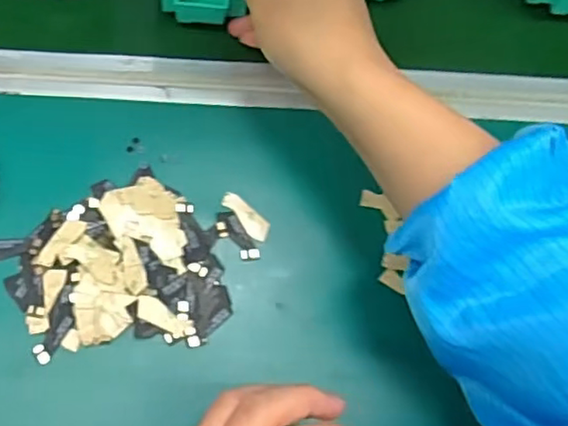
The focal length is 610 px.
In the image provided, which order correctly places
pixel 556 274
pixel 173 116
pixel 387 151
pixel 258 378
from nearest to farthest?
pixel 556 274, pixel 387 151, pixel 258 378, pixel 173 116

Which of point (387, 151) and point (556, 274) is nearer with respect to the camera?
point (556, 274)

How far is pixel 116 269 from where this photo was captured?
0.37 m

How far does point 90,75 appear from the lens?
423 millimetres

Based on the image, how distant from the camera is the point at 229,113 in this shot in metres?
0.43

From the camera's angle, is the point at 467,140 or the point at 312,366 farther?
the point at 312,366

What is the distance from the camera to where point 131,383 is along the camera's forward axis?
1.190 feet

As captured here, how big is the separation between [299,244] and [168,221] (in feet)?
0.28

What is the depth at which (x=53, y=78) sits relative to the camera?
0.41m

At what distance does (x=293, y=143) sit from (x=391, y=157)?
4.15 inches

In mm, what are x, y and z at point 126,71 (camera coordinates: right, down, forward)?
(-114, -103, 428)

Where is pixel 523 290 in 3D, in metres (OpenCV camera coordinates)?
(0.101, 0.033, 0.304)

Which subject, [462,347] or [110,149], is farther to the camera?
[110,149]

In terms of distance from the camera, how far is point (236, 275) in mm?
395

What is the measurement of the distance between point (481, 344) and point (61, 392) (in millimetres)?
227

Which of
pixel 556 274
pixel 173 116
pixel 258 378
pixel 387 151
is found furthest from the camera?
pixel 173 116

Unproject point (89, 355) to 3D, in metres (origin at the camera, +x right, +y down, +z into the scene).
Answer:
(-0.117, 0.086, 0.361)

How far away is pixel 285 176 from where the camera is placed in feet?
1.39

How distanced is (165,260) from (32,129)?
0.13 metres

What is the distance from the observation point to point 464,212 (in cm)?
29.2

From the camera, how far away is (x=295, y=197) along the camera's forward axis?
42.0 cm

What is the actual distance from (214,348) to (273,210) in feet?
0.32

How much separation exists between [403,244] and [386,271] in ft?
0.26
